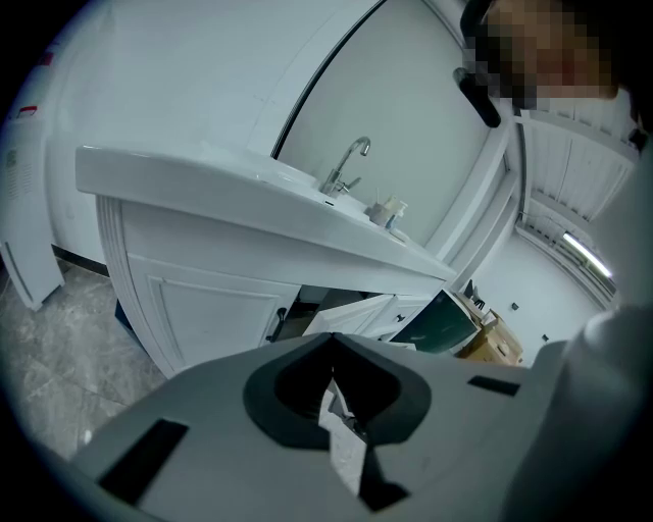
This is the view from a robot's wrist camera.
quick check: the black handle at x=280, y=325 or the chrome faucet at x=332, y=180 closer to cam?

The black handle

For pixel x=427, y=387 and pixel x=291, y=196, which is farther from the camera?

Pixel x=291, y=196

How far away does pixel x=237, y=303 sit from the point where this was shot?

Around 242 millimeters

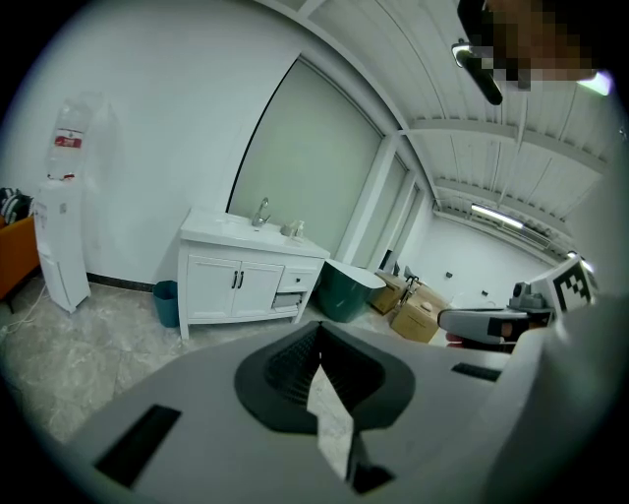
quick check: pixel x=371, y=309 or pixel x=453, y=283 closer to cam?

Pixel x=371, y=309

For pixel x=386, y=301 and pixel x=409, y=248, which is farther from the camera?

Pixel x=409, y=248

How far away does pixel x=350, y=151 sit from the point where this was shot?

Around 1652 millimeters

